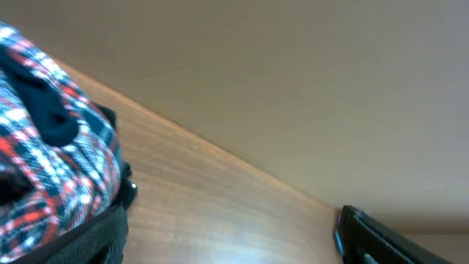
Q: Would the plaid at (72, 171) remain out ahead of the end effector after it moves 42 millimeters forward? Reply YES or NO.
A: YES
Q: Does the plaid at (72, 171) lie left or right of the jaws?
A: Left
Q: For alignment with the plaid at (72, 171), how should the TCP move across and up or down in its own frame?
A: Left: 126 millimeters, then down: 36 millimeters
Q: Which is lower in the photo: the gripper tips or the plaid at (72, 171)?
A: The gripper tips
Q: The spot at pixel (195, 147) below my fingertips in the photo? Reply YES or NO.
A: NO
